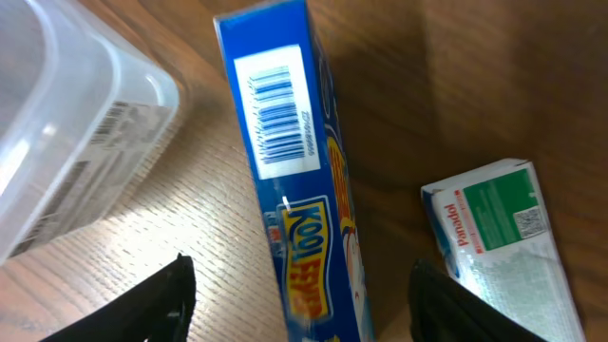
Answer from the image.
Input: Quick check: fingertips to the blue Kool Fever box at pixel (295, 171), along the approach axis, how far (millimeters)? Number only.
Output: 6
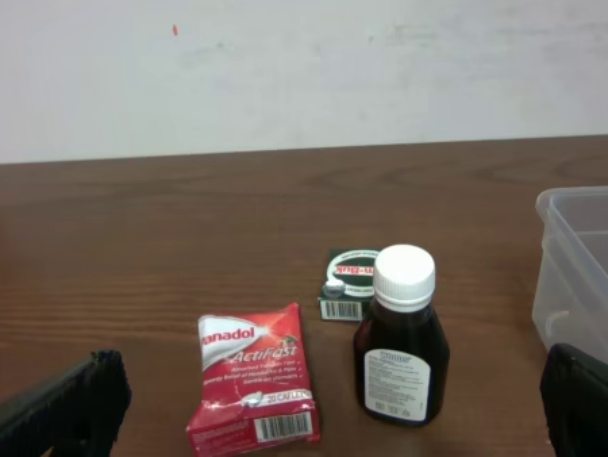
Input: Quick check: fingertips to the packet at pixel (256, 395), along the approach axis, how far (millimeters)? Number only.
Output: 101
